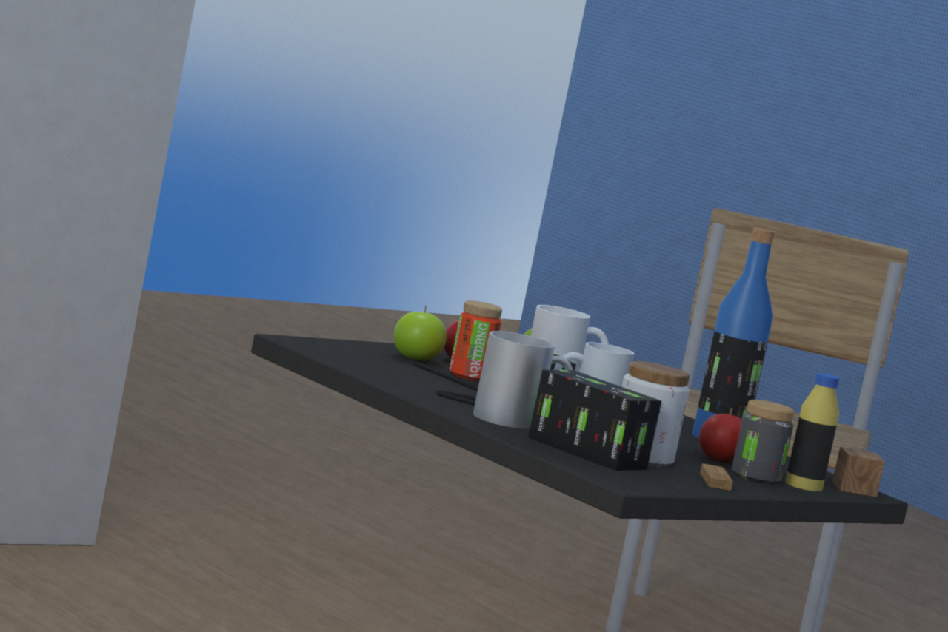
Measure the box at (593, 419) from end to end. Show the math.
True size ≈ 16.5 cm
Edges: (536, 400), (652, 440)
Apparent size = sqrt((652 - 536)^2 + (440 - 400)^2) = 123 px
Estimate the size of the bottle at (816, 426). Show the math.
True size ≈ 15.4 cm
Edges: (802, 489), (828, 374)
Apparent size = sqrt((828 - 802)^2 + (489 - 374)^2) = 118 px
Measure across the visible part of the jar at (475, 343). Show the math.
True size ≈ 11.2 cm
Edges: (468, 379), (484, 302)
Apparent size = sqrt((484 - 468)^2 + (379 - 302)^2) = 79 px
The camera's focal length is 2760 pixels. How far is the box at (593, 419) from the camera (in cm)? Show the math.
Depth = focal length * true size / apparent size = 2760 * 16.5 / 123 = 370.2 cm
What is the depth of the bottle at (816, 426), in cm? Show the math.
Depth = focal length * true size / apparent size = 2760 * 15.4 / 118 = 360.2 cm
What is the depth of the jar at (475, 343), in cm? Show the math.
Depth = focal length * true size / apparent size = 2760 * 11.2 / 79 = 391.3 cm
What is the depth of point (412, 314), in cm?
400.2
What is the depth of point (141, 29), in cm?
522.2
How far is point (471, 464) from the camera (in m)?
6.979
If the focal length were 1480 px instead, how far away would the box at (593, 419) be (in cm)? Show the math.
Depth = focal length * true size / apparent size = 1480 * 16.5 / 123 = 198.5 cm
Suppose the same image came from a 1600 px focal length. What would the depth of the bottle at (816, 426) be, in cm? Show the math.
Depth = focal length * true size / apparent size = 1600 * 15.4 / 118 = 208.8 cm
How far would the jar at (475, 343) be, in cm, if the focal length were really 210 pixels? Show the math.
Depth = focal length * true size / apparent size = 210 * 11.2 / 79 = 29.8 cm
